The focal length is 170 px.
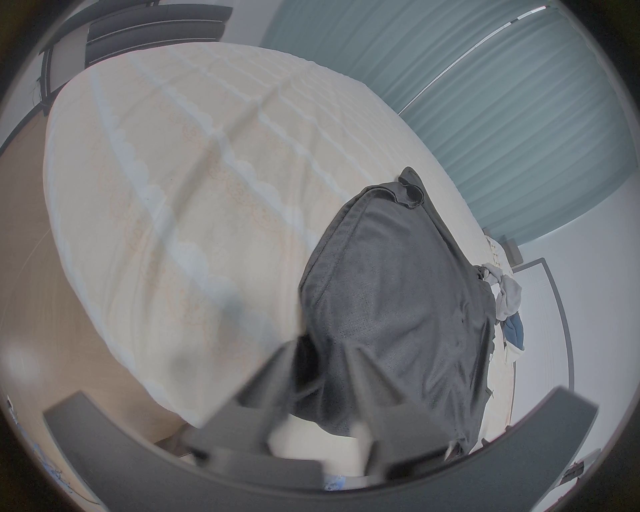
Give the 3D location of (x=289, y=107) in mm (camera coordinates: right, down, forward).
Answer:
(-42, -211, 197)

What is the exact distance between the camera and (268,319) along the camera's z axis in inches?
3.81

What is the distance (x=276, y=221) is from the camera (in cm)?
12.4

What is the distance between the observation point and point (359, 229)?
16.2 cm

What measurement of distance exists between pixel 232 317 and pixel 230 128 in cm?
16.4

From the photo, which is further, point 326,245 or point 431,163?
point 431,163

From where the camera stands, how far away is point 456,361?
18.5cm

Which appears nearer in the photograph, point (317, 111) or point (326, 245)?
point (326, 245)

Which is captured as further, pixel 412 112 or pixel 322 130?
pixel 412 112

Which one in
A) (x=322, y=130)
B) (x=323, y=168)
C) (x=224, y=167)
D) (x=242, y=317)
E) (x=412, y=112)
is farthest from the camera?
(x=412, y=112)

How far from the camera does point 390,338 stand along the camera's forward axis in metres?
0.133

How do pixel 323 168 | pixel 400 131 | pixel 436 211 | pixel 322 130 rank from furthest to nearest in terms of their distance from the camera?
pixel 400 131
pixel 436 211
pixel 322 130
pixel 323 168

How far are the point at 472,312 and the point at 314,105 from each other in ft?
1.656

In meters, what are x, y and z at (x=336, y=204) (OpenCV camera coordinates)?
(0.017, -0.050, 0.166)

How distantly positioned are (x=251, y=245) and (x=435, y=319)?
0.736 ft

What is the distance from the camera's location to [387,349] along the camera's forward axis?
0.126 m

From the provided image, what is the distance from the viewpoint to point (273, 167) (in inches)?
5.57

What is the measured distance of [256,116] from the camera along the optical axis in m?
0.153

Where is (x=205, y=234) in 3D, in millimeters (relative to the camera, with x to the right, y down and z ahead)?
(-70, -13, 93)

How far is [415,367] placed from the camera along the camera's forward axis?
0.452 feet

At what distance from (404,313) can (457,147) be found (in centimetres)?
160.0

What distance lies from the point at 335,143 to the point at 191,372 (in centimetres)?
27.9

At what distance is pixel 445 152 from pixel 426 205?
53.42 inches
